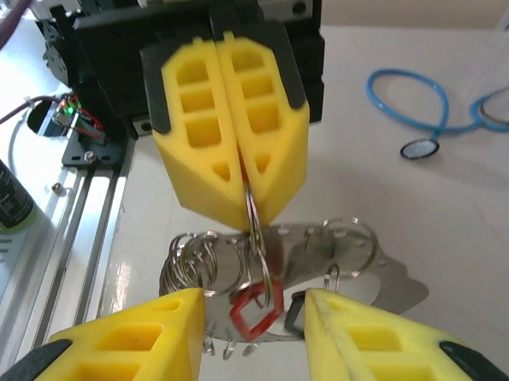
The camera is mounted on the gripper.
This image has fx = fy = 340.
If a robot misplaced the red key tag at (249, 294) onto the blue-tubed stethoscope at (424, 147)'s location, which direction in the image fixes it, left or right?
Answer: left
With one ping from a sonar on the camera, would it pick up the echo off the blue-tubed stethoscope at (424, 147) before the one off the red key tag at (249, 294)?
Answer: no
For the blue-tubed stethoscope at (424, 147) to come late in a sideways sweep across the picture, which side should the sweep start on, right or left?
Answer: left
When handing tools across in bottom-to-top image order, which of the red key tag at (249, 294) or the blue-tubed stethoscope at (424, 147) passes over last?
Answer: the blue-tubed stethoscope
